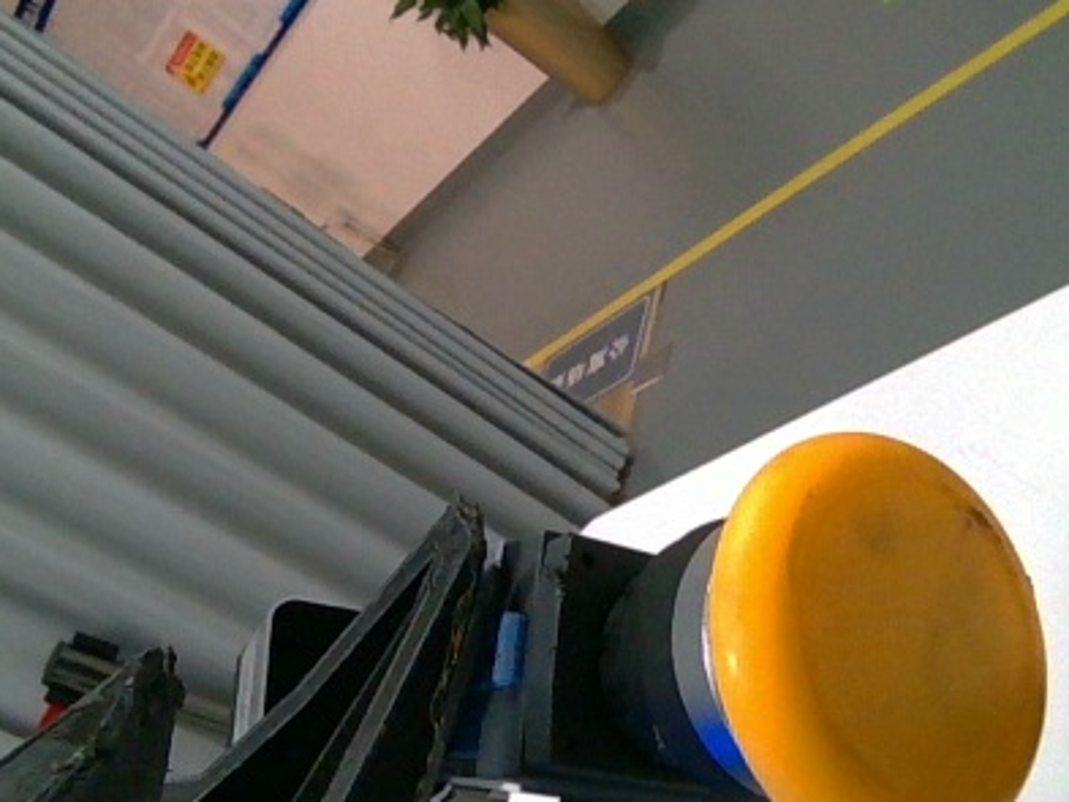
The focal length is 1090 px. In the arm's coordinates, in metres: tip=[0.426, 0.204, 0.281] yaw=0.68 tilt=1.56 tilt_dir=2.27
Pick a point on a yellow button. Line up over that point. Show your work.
Yellow button: at (882, 651)
Spot straight below the gripper: (667, 725)
Offset right in the picture ≈ 0.022 m
Offset up in the picture ≈ -0.005 m, ignoring height (the point only appears above the landing spot because of the viewpoint)
Picture right, in the arm's axes = (cos(yaw), sin(yaw)) = (cos(0.68), sin(0.68)) = (0.778, 0.629)
Picture up, in the arm's axes = (-sin(yaw), cos(yaw)) = (-0.629, 0.778)
Move = offset right × picture right + offset up × picture up = 0.022 × (0.778, 0.629) + (-0.005) × (-0.629, 0.778) = (0.020, 0.010) m
Target = tip + move = (0.426, 0.204) + (0.020, 0.010) = (0.446, 0.214) m
Distance to move = √(0.020² + 0.010²) = 0.022 m
Lined up already (within 0.02 m)? 0.022 ≥ 0.02, so no
